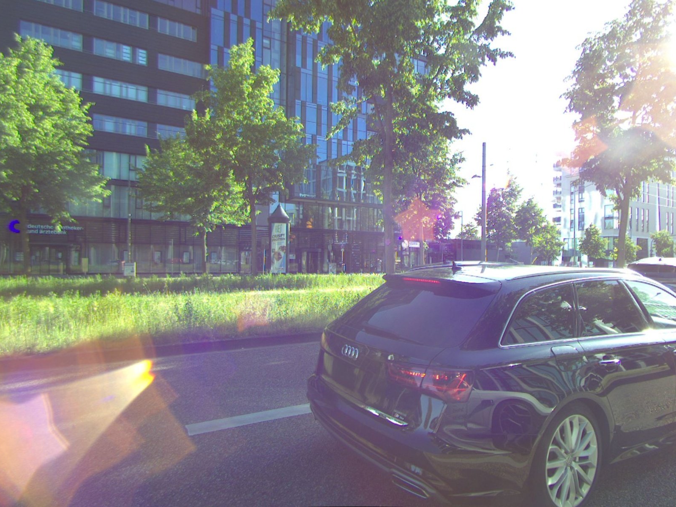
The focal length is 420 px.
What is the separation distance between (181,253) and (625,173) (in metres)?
38.0

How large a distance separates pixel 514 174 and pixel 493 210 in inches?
180

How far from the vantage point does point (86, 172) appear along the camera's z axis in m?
28.8

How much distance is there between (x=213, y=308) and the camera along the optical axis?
751 centimetres

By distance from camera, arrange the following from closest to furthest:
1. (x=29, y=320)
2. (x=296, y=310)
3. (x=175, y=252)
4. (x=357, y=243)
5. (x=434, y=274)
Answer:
(x=434, y=274) < (x=29, y=320) < (x=296, y=310) < (x=175, y=252) < (x=357, y=243)

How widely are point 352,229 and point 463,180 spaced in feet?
91.1

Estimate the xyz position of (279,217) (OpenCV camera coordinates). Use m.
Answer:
(-4.14, -2.43, 29.85)

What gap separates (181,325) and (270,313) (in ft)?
5.66

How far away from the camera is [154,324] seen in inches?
280

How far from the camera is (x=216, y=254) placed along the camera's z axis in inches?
1732

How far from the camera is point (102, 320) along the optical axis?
7188mm

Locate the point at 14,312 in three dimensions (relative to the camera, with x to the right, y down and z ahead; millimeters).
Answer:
(-5211, 914, 6975)

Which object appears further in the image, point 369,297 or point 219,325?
point 219,325

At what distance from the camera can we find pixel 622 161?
13.8 metres

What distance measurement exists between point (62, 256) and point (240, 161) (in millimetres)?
30690

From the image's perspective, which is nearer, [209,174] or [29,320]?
[29,320]

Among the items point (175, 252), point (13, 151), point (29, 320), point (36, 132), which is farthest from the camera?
point (175, 252)

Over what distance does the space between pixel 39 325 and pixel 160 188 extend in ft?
76.1

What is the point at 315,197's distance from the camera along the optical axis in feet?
154

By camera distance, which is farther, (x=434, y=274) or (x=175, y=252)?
(x=175, y=252)

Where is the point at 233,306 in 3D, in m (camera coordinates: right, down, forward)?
(-2.22, 1.08, 8.93)

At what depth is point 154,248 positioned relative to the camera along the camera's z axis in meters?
41.0

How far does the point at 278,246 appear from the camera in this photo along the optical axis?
29.9m
